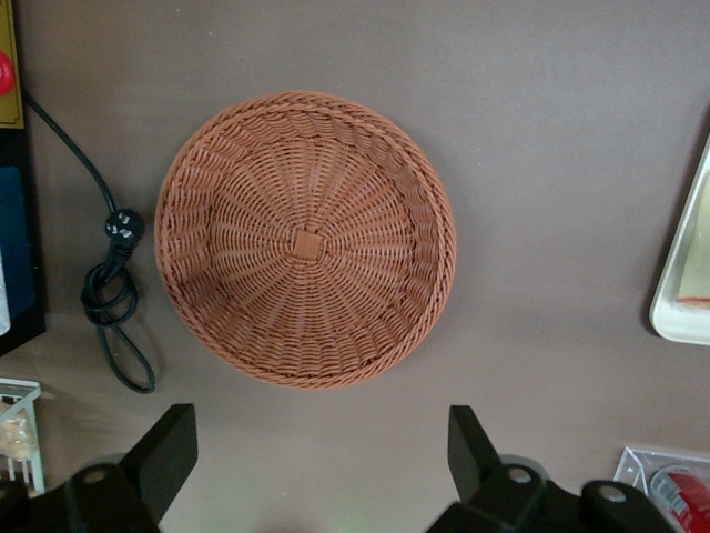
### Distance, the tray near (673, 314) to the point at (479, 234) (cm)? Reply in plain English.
Somewhere around 23.2 centimeters.

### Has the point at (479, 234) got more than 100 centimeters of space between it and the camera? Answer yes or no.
No.

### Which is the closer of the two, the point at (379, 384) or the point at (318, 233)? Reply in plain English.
The point at (318, 233) is nearer.

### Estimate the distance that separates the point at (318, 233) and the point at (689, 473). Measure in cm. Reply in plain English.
Estimated: 53.0 centimeters.

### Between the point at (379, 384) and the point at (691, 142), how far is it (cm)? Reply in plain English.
40.8 centimeters

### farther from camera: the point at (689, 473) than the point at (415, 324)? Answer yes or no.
Yes.

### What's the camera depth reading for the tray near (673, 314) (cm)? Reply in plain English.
It's roughly 46.5 centimeters from the lens.

